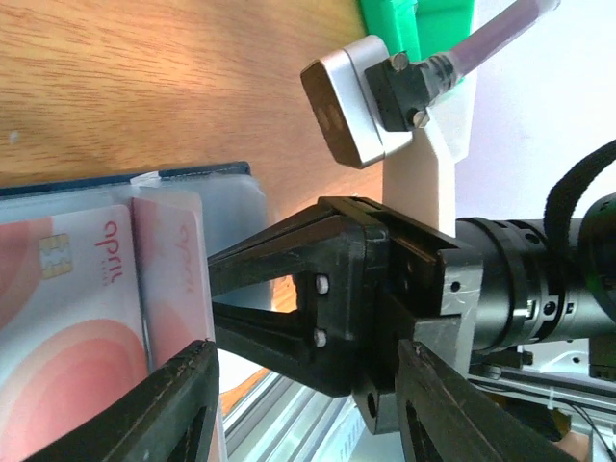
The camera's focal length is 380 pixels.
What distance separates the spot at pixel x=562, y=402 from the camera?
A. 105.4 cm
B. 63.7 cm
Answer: B. 63.7 cm
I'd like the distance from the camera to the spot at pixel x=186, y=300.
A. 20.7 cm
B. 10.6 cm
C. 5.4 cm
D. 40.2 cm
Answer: B. 10.6 cm
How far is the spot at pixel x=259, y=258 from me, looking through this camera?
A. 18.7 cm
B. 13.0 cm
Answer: B. 13.0 cm
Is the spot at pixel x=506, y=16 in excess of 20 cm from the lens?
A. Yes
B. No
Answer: B. No
